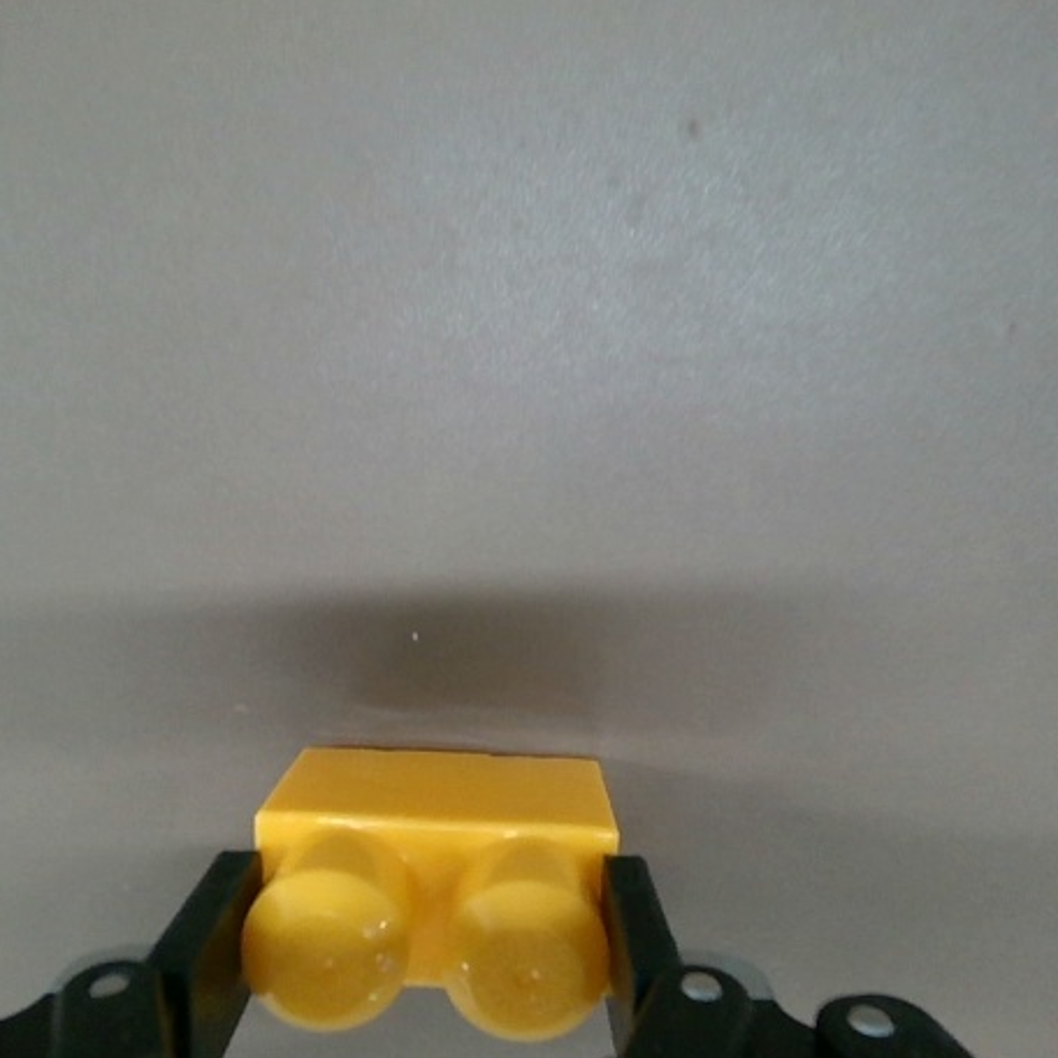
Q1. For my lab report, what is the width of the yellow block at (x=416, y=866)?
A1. 5.3 cm.

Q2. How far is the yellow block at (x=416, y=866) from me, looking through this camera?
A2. 15.2 cm.

